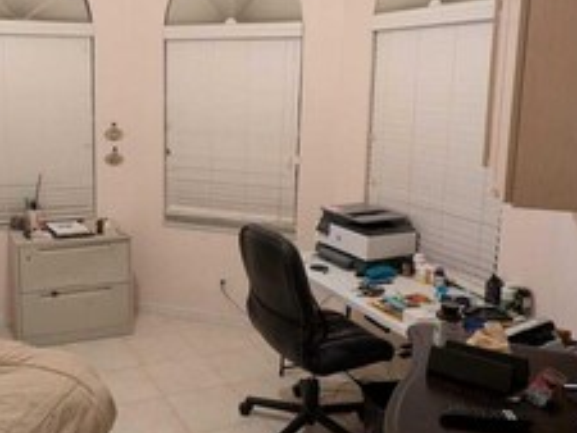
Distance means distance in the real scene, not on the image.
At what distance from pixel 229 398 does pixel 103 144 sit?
185cm

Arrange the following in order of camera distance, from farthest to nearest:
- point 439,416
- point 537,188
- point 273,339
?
point 273,339
point 537,188
point 439,416

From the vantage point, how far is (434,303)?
9.20ft

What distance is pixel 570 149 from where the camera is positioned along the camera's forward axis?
1.76 meters

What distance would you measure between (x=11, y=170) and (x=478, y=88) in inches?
112

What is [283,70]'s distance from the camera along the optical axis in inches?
151

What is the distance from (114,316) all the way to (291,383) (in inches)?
48.4

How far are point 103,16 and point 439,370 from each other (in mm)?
3127

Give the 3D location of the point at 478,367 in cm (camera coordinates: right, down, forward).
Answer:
(44, 37, 165)

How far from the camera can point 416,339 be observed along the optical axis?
6.46 feet

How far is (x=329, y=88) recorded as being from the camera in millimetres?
3734

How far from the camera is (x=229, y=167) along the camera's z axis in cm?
402

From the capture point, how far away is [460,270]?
3.19 metres

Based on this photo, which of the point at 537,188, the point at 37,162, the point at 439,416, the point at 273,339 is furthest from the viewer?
the point at 37,162

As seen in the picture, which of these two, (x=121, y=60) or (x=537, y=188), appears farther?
(x=121, y=60)

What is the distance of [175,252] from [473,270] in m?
1.96

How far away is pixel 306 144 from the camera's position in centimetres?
383

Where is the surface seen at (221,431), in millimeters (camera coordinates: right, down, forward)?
(-359, 1033, 3001)

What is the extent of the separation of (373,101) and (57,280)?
2.22m

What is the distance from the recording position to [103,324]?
3873 millimetres

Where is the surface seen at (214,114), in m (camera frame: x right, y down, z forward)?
(-0.53, -0.69, 3.96)

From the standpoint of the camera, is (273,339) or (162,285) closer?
(273,339)
